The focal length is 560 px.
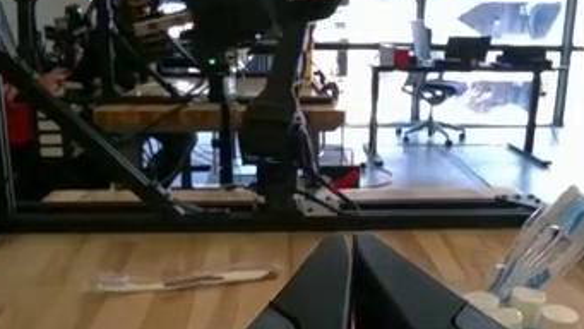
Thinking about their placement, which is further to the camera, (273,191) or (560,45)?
(560,45)

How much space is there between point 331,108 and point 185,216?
3.621 ft

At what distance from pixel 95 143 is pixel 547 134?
427.1 cm

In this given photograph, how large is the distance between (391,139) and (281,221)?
12.499ft

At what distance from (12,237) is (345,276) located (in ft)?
2.384

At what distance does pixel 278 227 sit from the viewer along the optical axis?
2.408 ft

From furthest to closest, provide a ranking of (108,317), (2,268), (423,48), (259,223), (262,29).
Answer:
1. (423,48)
2. (259,223)
3. (2,268)
4. (108,317)
5. (262,29)

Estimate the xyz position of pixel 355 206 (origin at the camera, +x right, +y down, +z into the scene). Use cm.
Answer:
(8.7, 5.7, 76.3)

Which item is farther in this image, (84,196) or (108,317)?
(84,196)

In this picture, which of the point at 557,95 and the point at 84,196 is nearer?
the point at 84,196

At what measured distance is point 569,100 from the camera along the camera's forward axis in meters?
4.337

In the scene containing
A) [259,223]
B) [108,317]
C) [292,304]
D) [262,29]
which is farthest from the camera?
[259,223]

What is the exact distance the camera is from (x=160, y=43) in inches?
17.81

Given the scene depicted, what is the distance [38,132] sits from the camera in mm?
1754

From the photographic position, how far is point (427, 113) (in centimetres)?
433.0

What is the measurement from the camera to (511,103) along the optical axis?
426.0 centimetres

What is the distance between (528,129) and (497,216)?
3.776 meters

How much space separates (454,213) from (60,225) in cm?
52.1

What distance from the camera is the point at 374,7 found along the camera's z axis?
439.5 cm

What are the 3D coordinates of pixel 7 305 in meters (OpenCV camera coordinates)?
(-0.272, 0.136, 0.539)

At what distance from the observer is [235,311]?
1.747 ft

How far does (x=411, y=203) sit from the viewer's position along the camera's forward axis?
0.799m

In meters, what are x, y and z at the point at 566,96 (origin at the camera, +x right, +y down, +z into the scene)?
(2.168, -0.535, 4.351)
